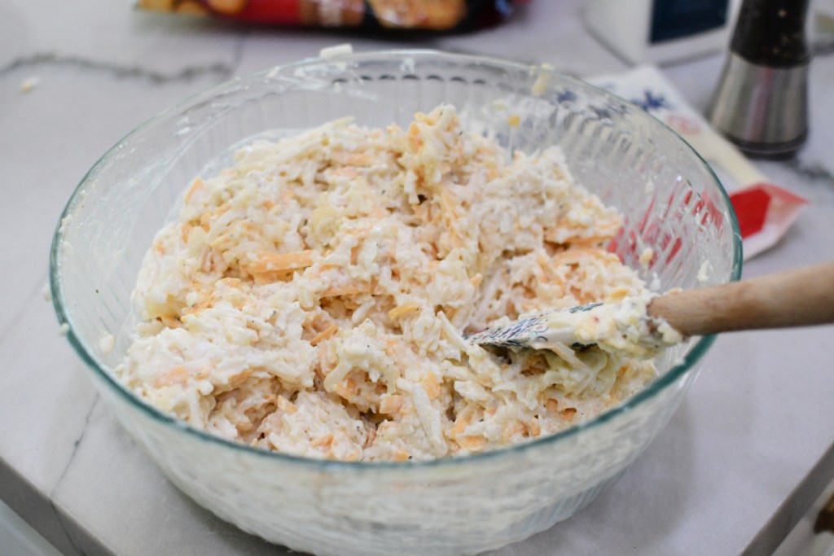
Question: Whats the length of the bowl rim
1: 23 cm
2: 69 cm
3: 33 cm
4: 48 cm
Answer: 1

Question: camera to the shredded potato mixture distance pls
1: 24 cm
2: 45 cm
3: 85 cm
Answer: 2

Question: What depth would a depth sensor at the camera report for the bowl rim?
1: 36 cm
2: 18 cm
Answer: 1

